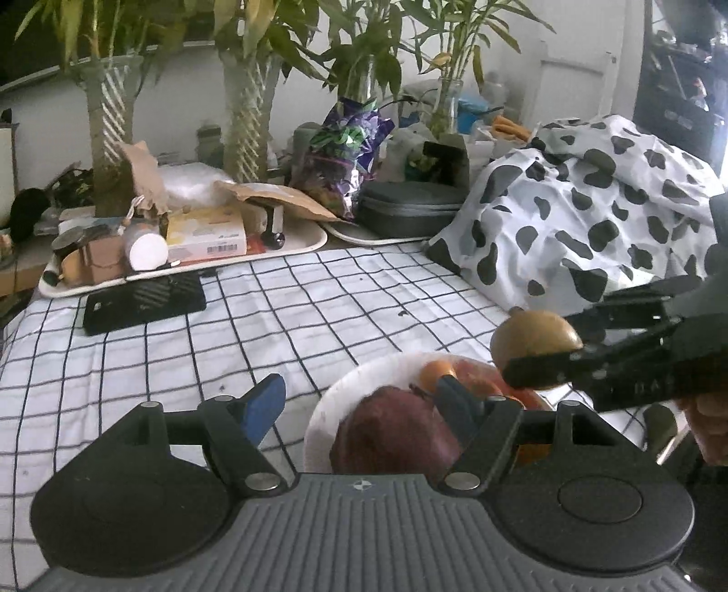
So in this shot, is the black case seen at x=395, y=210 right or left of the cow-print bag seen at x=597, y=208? left
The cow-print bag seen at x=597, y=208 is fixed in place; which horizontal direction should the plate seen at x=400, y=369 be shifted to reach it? right
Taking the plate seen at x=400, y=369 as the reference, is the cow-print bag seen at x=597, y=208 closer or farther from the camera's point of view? farther
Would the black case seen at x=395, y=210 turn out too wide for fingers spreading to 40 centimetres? No.
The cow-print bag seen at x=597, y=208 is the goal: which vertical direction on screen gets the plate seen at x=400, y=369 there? up
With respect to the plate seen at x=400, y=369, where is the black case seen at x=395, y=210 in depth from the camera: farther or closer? farther
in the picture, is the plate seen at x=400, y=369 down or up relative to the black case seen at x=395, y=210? down
